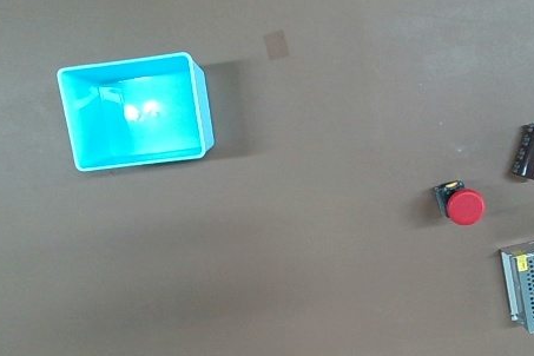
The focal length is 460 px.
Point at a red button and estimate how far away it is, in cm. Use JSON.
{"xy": [465, 206], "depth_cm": 47.6}
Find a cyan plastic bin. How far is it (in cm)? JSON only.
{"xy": [134, 111], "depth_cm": 54.3}
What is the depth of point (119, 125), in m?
0.546
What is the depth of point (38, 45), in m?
0.534
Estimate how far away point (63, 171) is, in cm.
56.1
